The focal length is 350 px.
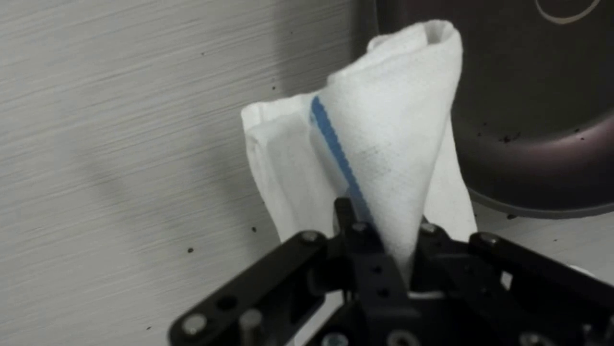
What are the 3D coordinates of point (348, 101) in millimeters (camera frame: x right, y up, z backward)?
(16, 28, -135)

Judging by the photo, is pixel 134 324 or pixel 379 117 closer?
pixel 379 117

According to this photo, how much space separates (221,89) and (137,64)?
2.10 inches

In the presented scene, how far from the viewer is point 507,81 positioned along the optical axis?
244 millimetres

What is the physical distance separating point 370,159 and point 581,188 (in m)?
0.19

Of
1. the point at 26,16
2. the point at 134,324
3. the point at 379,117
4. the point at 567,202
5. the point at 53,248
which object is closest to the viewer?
the point at 379,117

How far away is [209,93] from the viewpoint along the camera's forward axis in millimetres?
235

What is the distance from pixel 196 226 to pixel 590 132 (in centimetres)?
29.9

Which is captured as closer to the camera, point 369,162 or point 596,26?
point 369,162

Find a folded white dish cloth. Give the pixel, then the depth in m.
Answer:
(403, 110), 0.137 m

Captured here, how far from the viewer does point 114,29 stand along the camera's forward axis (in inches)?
8.46

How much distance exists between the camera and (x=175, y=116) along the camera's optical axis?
23.8 cm

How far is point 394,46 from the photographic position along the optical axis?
0.14 meters

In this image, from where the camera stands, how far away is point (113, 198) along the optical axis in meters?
0.26

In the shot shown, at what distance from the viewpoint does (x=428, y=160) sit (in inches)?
5.56

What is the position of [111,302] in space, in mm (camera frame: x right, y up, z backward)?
(-160, -105, -288)

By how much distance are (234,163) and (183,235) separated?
0.07 m

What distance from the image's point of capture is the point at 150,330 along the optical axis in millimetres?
304
